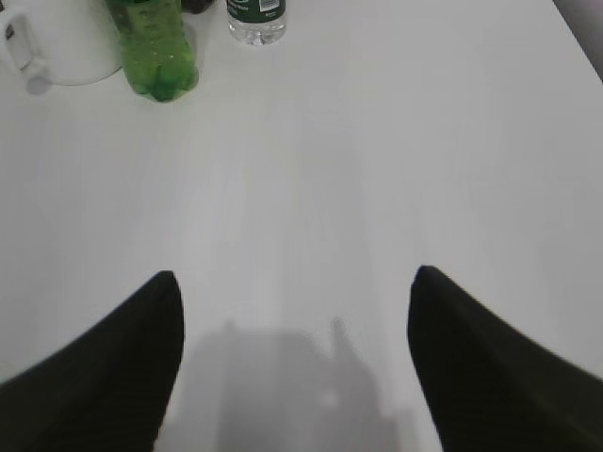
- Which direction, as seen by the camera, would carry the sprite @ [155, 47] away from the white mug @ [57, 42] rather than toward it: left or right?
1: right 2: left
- 1
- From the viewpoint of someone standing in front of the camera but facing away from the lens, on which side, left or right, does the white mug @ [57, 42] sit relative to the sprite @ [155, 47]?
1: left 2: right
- 1
